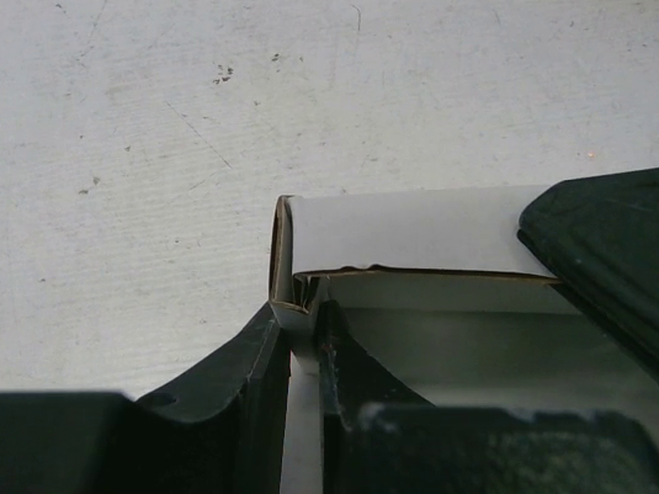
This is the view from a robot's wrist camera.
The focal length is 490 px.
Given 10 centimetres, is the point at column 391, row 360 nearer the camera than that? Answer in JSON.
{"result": false}
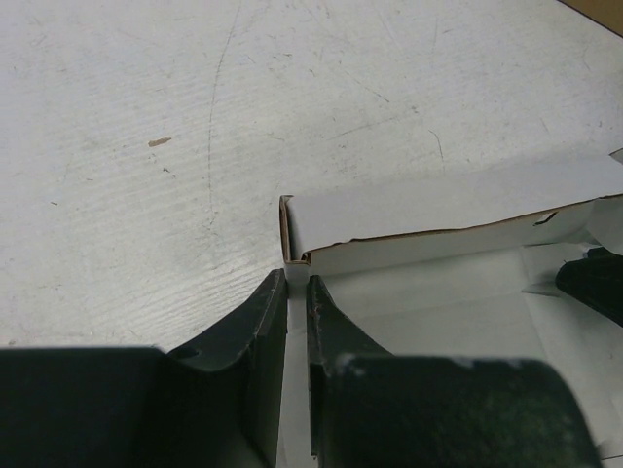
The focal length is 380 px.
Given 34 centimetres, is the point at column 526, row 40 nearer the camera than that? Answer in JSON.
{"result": true}
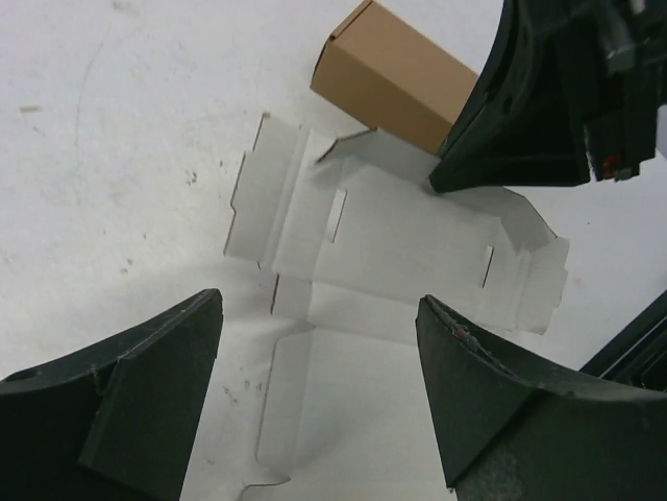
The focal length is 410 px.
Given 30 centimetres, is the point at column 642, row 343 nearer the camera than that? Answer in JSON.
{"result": false}
